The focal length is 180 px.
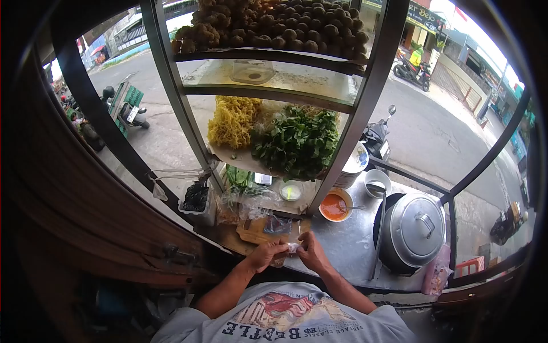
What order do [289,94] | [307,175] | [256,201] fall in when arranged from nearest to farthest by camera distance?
[289,94] < [307,175] < [256,201]

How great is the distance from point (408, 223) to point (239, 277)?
66.5 cm

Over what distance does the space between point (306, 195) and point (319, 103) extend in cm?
47.9

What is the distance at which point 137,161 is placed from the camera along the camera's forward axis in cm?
34.2

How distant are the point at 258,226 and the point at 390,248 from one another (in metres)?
0.550

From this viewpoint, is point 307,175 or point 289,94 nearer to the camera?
point 289,94

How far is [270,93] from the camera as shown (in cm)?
30.1

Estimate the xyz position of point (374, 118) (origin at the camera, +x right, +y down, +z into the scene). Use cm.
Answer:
(244.6, -116.2, 359.9)

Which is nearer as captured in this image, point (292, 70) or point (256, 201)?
point (292, 70)

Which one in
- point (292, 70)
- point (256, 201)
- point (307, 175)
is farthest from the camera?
point (256, 201)

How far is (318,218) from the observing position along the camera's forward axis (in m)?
0.696

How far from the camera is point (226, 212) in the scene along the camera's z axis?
2.235 feet

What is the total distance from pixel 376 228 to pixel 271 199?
469mm

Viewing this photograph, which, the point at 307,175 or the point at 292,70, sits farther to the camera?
the point at 307,175

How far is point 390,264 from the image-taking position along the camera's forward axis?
523 mm

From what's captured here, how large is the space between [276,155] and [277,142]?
3.4 cm

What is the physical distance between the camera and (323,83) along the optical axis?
1.023 ft

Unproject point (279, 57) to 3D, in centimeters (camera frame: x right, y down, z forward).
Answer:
(1.0, -16.0, 22.1)

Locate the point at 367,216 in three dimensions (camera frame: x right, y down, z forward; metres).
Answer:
(0.429, 0.225, 0.690)

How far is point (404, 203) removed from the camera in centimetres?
58.9

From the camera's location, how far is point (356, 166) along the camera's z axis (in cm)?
63.5

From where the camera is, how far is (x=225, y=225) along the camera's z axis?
660mm

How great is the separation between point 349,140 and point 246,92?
21.3 cm
